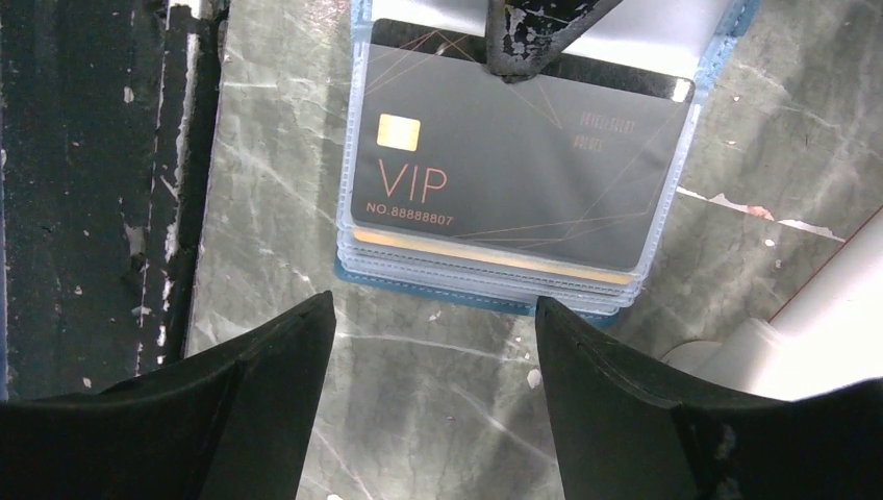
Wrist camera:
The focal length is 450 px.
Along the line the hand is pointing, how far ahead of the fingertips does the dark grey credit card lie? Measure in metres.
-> 0.016 m
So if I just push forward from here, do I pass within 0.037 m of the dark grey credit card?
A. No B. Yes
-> A
